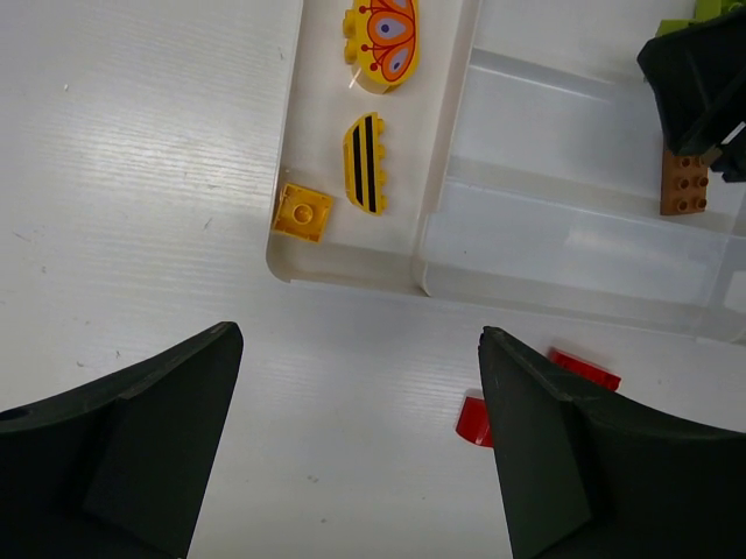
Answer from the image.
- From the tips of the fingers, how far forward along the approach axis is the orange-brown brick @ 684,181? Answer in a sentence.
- In the gripper's forward direction, the gap from the tips to the orange-brown brick @ 684,181 measures 0.198 m.
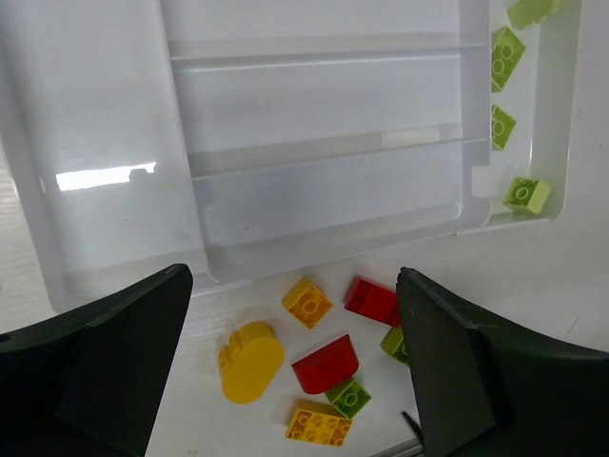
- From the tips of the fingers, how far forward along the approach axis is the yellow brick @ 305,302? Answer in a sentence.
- In the gripper's forward direction, the gap from the tips to the yellow brick @ 305,302 measures 0.078 m.
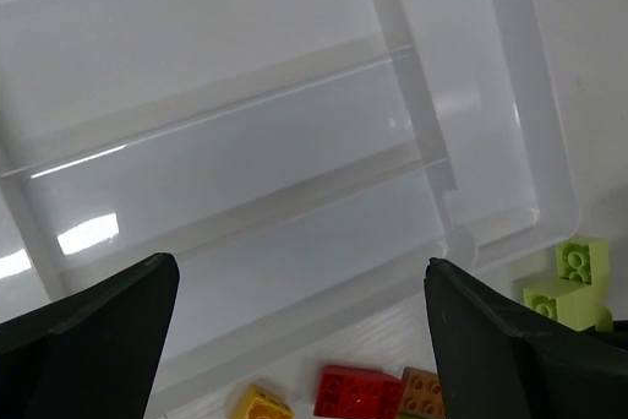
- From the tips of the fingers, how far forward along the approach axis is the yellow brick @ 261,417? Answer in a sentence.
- In the gripper's forward direction, the gap from the tips to the yellow brick @ 261,417 measures 0.015 m.
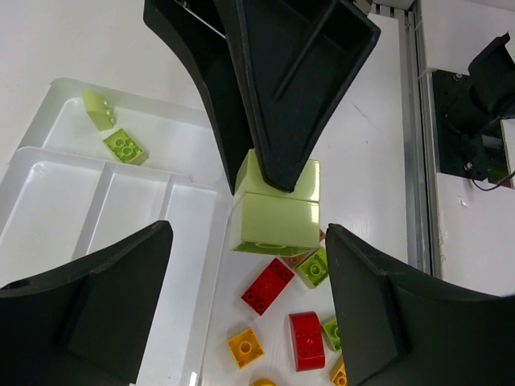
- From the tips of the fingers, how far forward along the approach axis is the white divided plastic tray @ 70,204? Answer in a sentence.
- In the gripper's forward direction, the gap from the tips to the white divided plastic tray @ 70,204 measures 0.156 m.
